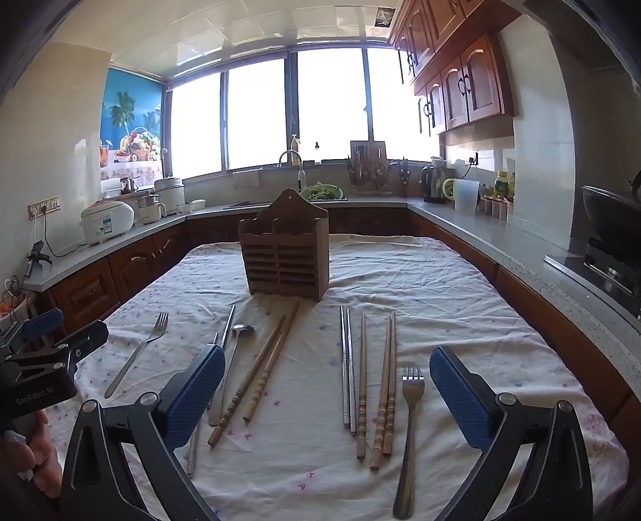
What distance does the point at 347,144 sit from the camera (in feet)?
6.168

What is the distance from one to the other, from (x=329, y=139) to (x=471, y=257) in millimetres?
1714

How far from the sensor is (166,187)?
61.51 inches

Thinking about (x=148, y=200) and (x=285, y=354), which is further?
(x=148, y=200)

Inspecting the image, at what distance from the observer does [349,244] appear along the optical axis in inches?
27.19

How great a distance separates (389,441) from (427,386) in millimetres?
82

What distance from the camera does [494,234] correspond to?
2.069ft

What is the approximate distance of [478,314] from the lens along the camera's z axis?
33.7 cm

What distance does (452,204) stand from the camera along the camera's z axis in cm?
128.8

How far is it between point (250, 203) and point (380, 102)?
1.430m

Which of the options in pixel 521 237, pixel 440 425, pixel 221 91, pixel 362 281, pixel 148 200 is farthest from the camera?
pixel 221 91

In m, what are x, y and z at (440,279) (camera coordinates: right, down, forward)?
(0.236, 0.010, 0.470)

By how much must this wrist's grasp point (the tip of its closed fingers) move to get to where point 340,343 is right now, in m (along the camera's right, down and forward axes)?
(0.018, 0.052, 0.184)

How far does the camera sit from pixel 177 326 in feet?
1.138

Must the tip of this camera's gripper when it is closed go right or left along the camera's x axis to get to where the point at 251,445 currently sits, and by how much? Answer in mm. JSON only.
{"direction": "left", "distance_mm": 67}

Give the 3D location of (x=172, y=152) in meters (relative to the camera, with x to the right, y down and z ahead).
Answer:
(-1.587, -1.265, 1.962)

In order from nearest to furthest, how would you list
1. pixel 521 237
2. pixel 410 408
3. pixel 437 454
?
pixel 437 454
pixel 410 408
pixel 521 237

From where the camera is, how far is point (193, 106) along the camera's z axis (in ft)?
5.824

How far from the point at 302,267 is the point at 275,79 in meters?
2.233

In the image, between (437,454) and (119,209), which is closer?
(437,454)

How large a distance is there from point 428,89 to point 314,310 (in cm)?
178.7

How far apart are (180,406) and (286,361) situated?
0.228 metres

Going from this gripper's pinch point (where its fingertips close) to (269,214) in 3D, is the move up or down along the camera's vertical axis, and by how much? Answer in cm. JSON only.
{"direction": "up", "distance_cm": 15.2}

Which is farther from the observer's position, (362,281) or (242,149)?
(242,149)

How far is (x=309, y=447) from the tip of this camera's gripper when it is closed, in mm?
121

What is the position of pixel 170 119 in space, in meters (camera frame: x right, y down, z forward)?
(-1.613, -1.619, 1.799)

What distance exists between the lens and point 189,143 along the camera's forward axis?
1933 millimetres
